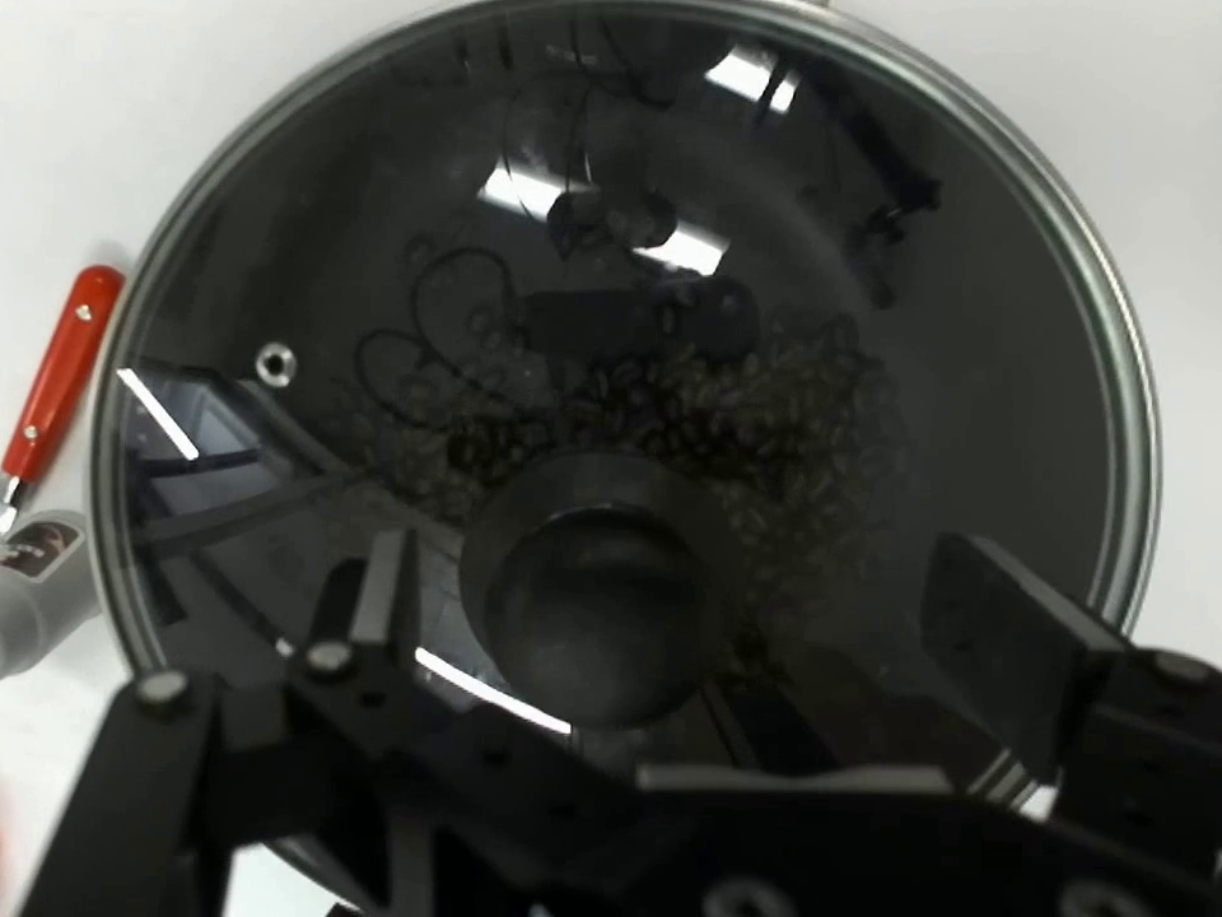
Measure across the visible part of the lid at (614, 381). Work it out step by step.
Actual size ~ 24.2 cm
Edge pixels: (110, 348), (1150, 417)
Size in pixels = sqrt((1150 - 110)**2 + (417 - 348)**2) = 1042 px
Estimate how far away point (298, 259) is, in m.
0.263
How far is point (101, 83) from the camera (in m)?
0.309
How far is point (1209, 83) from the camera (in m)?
0.282
